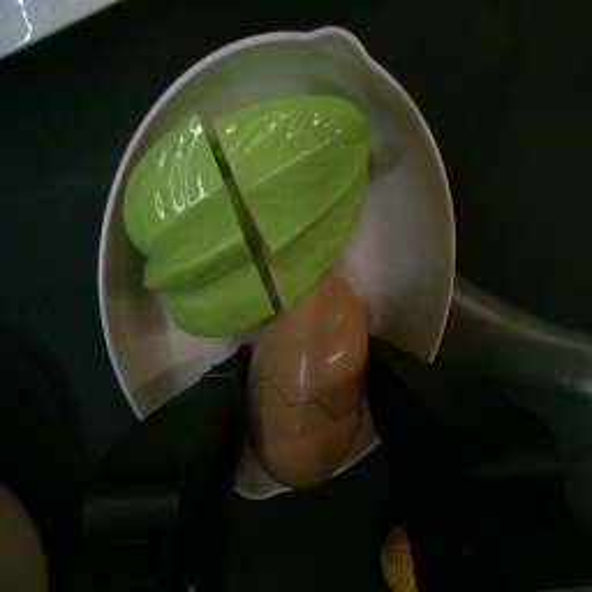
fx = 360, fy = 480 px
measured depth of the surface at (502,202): 15 centimeters.
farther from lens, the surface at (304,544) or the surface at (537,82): The surface at (304,544).
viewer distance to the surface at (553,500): 7 centimeters.
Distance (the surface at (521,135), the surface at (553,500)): 11 centimeters.
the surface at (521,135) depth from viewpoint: 14 centimeters.
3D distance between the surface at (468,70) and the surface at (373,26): 4 centimeters.
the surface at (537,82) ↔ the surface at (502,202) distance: 3 centimeters.
